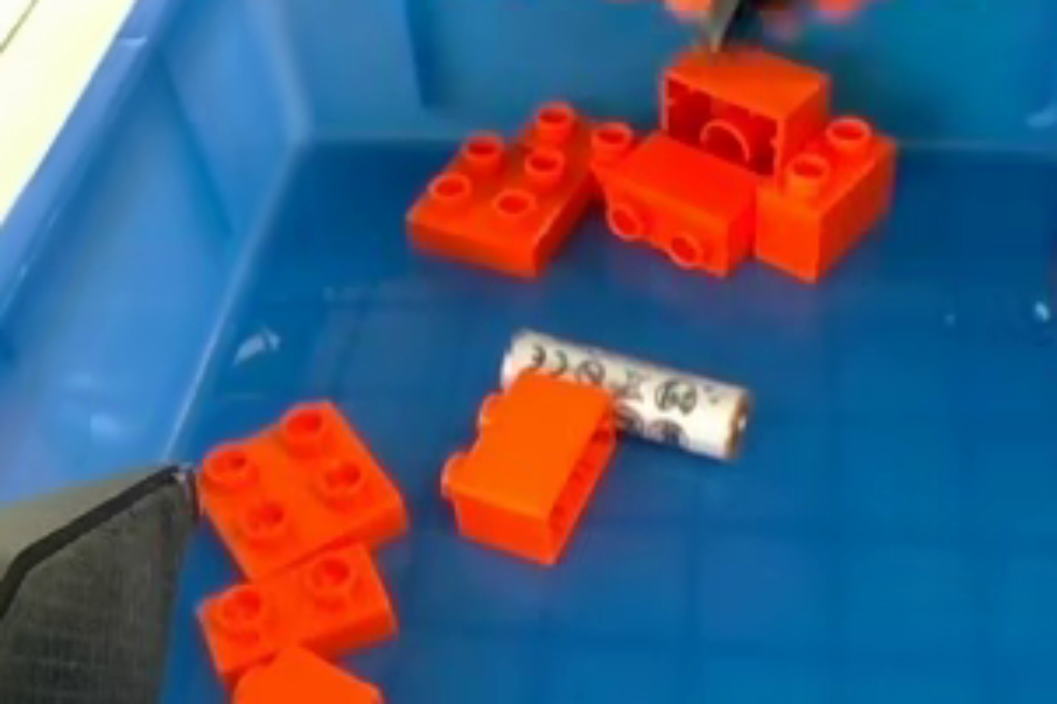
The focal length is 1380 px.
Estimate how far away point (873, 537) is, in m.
0.241
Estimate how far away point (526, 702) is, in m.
0.225
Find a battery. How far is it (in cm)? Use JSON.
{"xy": [628, 394], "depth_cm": 25.3}
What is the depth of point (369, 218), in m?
0.307
